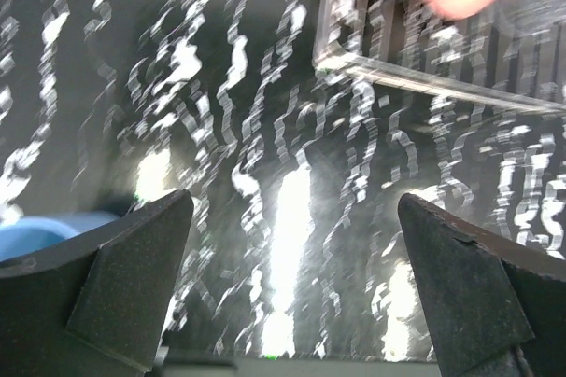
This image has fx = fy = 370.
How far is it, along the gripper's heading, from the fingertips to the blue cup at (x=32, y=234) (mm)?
The remaining forward travel before the fingers are even with the blue cup at (x=32, y=234) is 36 mm.

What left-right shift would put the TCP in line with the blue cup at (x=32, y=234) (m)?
The TCP must translate sideways to align with the blue cup at (x=32, y=234), by 0.182 m left.

